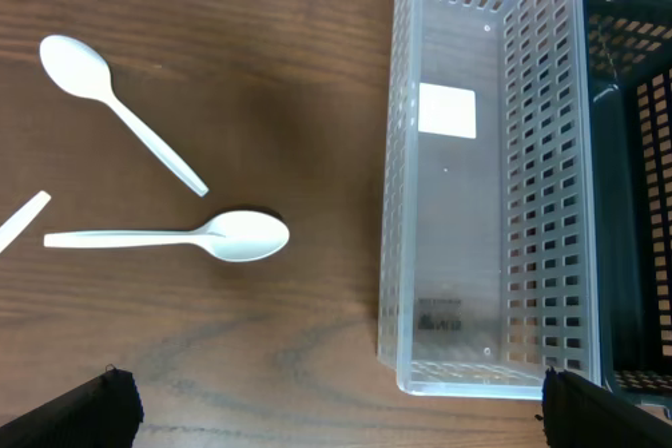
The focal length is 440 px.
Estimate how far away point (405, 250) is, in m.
0.254
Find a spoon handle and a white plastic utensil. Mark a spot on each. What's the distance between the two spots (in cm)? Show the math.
Spoon handle: pixel (159, 147), depth ≈ 32.1 cm
White plastic utensil: pixel (242, 236), depth ≈ 31.6 cm
Gap in the image plane ≈ 9.1 cm
Depth gap = 32.1 - 31.6 = 0.5 cm
Distance = √(gap in the image plane² + depth gap²) = √(9.1² + 0.5²) = 9.1 cm
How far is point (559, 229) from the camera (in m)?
0.299
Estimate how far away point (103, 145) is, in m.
0.316
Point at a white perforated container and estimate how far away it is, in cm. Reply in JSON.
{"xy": [488, 289], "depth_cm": 35.3}
